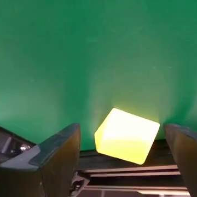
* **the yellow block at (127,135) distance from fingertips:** 0.8 cm
